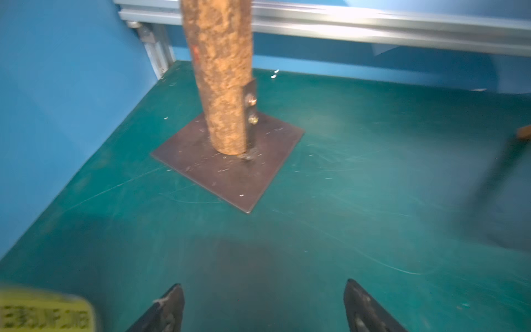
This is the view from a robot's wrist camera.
Query: Figure out the distance from the fingertips to the metal rail.
(A) 1499 millimetres
(B) 386 millimetres
(C) 2953 millimetres
(D) 761 millimetres
Result: B
